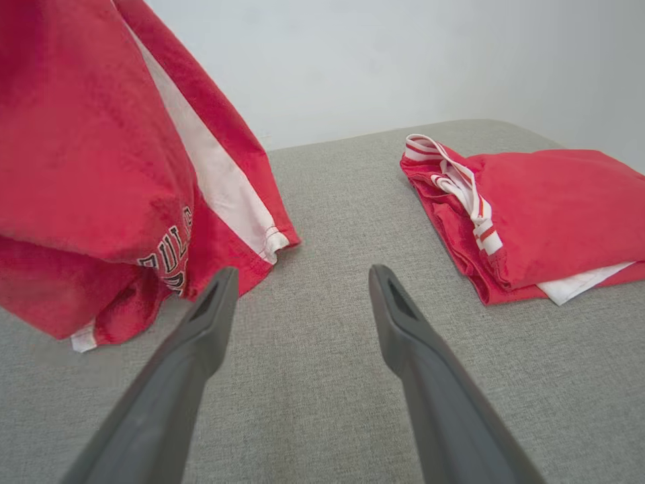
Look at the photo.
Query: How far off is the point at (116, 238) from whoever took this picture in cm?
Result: ~16.5 cm
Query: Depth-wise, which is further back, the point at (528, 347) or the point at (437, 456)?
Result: The point at (528, 347)
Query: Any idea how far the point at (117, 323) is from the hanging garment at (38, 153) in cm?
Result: ~10.8 cm
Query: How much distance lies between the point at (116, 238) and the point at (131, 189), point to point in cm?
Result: ~3.0 cm
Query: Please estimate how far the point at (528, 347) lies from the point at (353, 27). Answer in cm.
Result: ~55.4 cm
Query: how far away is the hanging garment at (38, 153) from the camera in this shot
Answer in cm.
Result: ~16.5 cm
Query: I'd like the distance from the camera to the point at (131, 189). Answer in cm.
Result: ~17.9 cm
